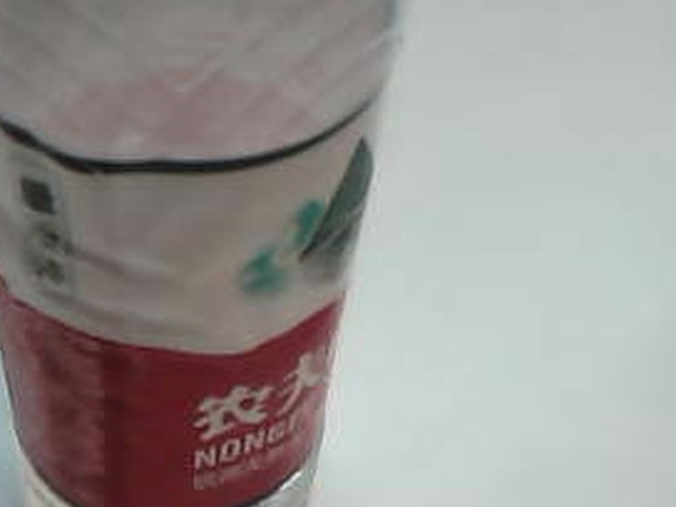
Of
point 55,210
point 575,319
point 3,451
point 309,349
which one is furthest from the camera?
point 575,319

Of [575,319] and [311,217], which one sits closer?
[311,217]

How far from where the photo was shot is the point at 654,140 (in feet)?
1.180

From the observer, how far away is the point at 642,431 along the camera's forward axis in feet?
0.927

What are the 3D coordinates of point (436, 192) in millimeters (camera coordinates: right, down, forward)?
(29, -18, 332)

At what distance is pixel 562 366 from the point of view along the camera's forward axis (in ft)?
0.963

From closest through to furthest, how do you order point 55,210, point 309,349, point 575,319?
point 55,210 < point 309,349 < point 575,319

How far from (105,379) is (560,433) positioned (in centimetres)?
14.2

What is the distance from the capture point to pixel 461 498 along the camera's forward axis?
263 mm

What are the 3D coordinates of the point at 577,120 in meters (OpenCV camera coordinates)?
(0.075, -0.041, 0.362)

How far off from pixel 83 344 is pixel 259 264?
0.105 ft

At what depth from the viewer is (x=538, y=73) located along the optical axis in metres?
0.376

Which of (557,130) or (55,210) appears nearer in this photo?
(55,210)

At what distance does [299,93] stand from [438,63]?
238 millimetres

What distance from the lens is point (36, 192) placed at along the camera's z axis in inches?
5.82

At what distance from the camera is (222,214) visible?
14.8 centimetres

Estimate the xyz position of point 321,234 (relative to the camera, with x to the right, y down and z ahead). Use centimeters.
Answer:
(-0.2, -0.3, 16.2)

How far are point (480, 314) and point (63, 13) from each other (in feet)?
0.624

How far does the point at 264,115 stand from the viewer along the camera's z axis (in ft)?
0.456

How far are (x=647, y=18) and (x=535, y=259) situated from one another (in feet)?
0.423

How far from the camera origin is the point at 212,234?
0.491 feet

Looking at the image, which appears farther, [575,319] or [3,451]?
[575,319]

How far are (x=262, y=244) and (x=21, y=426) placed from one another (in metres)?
0.075
